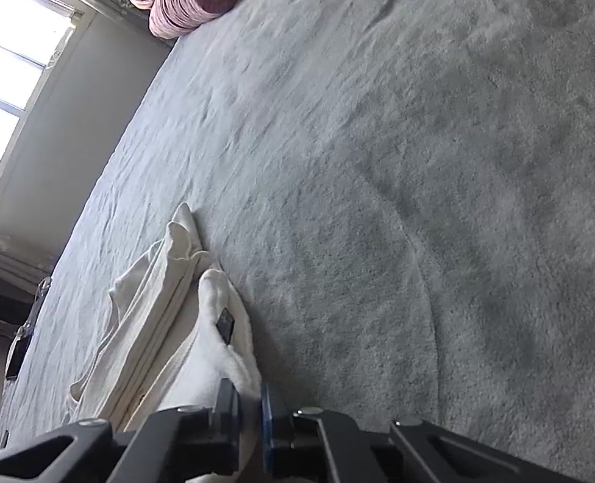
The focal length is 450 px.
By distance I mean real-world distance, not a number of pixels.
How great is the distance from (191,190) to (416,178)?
0.32 metres

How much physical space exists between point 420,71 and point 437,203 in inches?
3.37

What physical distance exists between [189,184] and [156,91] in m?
0.87

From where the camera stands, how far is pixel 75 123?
2318 millimetres

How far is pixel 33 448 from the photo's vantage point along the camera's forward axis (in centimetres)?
6.7

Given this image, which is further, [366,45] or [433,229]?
[366,45]

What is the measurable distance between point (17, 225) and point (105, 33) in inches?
49.39

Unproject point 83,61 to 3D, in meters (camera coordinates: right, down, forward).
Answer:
(-1.167, -1.046, 2.211)

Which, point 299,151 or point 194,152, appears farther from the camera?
point 194,152

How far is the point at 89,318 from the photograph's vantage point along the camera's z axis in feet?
2.01

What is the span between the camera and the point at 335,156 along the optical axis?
0.24 m

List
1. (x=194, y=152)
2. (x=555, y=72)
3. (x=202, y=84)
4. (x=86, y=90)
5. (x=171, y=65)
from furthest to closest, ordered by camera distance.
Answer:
(x=86, y=90), (x=171, y=65), (x=202, y=84), (x=194, y=152), (x=555, y=72)

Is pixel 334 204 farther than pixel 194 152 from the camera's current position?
No

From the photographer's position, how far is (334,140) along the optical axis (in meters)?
0.25

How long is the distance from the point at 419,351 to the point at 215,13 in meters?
0.90

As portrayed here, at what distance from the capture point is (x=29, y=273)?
2.36m

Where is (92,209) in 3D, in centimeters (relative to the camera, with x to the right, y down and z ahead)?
(-58.5, -10.1, 121.3)

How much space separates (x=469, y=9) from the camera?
205 millimetres

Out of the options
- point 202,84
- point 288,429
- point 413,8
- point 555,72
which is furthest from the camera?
point 202,84

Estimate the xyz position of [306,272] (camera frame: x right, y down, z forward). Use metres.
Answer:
(0.005, 0.015, 0.221)

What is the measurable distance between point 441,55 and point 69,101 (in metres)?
2.56

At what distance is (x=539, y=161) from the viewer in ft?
0.46

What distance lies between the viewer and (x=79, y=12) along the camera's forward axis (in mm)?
2107
